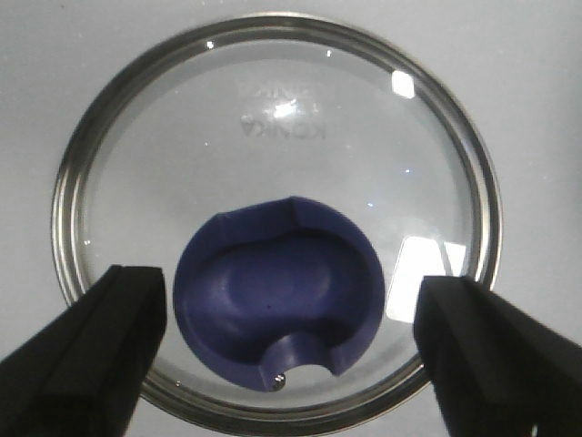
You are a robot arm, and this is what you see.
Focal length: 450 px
Input: How do pixel <210, 117> and pixel <295, 208> compare, which is closer to the camera?
Output: Pixel <295, 208>.
Input: I'd like to know which is nearer the camera: pixel <56, 266> or pixel <241, 345>.
Output: Pixel <241, 345>.
Input: Pixel <489, 195>: more than 500 millimetres from the lens or not? Reply YES or NO.
Output: NO.
Input: is pixel <202, 307> closer than 95 millimetres to the camera
Reply YES or NO.
Output: NO.
